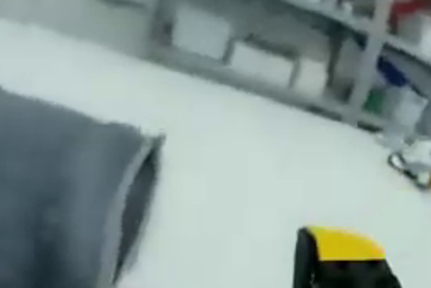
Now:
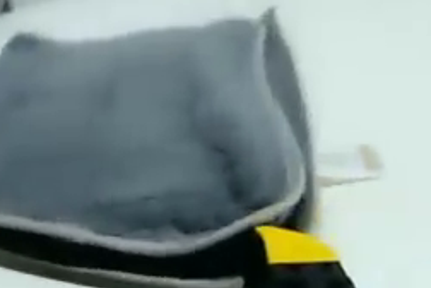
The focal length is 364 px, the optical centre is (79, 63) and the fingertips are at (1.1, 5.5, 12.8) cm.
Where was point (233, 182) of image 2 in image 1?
[44, 287]
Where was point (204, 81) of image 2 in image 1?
[70, 180]
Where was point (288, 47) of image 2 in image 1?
[161, 169]
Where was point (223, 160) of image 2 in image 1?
[46, 263]
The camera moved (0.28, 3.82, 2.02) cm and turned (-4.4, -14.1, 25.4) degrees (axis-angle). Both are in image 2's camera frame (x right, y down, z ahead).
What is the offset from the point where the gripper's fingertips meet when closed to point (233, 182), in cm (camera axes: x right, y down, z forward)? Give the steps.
Same point in image 1: (44, 287)
Lens distortion: too large to triangulate
Estimated depth ≈ 13.9 cm
Right of the camera ≈ 6.5 cm
Down from the camera ≈ 5.0 cm
From the fingertips = (right, down, depth) − fingertips = (6.5, 5.0, 13.9) − (1.1, 5.5, 12.8) = (5.4, -0.5, 1.1) cm
Between the fingers? no
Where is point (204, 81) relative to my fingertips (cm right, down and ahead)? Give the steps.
Same point in image 1: (70, 180)
Lens distortion: too large to triangulate
Estimated depth ≈ 23.7 cm
Right of the camera ≈ 8.5 cm
Down from the camera ≈ 1.2 cm
From the fingertips = (right, down, depth) − fingertips = (8.5, 1.2, 23.7) − (1.1, 5.5, 12.8) = (7.4, -4.3, 10.9) cm
Between the fingers? no
